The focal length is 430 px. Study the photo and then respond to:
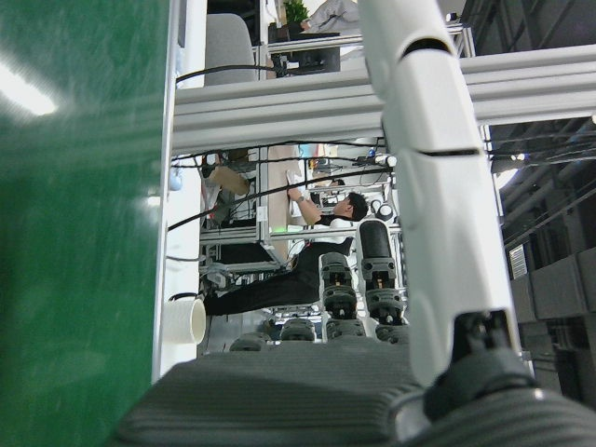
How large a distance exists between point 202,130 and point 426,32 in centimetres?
39.2

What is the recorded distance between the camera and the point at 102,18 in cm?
22.3

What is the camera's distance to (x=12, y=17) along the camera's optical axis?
16.8 cm

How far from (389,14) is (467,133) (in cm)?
2.6

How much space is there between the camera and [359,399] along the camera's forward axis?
0.254 feet

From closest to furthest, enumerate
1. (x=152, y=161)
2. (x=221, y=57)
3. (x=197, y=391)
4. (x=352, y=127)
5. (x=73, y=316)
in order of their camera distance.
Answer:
(x=197, y=391)
(x=73, y=316)
(x=152, y=161)
(x=352, y=127)
(x=221, y=57)

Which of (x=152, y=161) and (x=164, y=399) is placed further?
(x=152, y=161)

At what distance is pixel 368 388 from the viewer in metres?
0.08

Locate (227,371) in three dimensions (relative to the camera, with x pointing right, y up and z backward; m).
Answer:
(-0.015, -0.030, -0.089)

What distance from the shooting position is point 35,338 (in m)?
0.18

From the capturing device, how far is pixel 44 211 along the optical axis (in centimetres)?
18.4

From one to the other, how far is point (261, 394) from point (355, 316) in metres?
0.13

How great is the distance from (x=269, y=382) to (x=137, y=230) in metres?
0.20

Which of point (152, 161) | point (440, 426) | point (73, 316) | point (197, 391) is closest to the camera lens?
point (440, 426)

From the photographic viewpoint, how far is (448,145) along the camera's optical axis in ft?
0.23

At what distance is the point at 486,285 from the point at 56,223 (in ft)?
0.61

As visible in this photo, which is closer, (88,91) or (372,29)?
(372,29)

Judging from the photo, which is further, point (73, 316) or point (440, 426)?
point (73, 316)

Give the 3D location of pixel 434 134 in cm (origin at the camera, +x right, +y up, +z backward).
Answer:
(2.2, 1.5, -7.1)

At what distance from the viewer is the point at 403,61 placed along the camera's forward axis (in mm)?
75

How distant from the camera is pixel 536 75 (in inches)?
16.29

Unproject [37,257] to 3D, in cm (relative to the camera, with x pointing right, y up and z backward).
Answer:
(-11.0, -1.3, -18.2)
